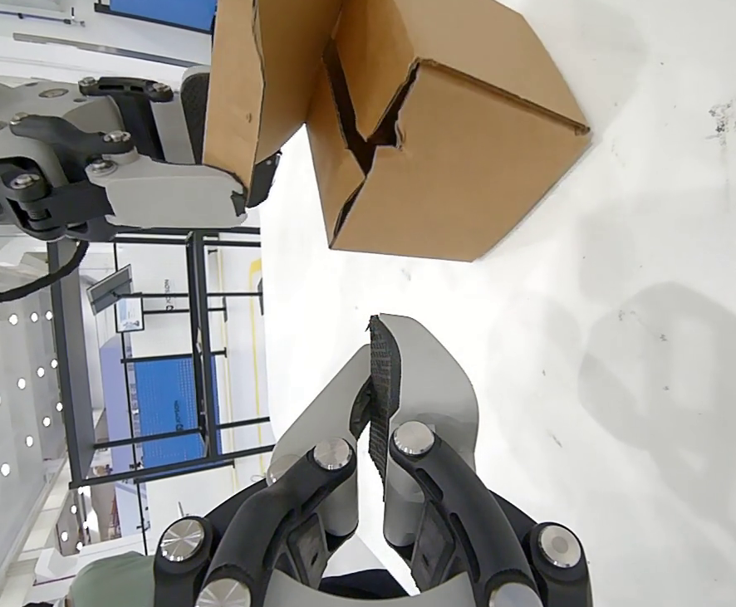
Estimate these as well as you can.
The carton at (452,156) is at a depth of 14cm.
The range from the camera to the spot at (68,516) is 429cm.
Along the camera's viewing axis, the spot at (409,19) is 12cm out.
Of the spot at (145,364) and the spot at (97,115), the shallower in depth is the spot at (97,115).
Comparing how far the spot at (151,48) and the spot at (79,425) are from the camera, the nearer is the spot at (79,425).
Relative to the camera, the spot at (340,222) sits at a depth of 17cm.
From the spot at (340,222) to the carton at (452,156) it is 5cm.
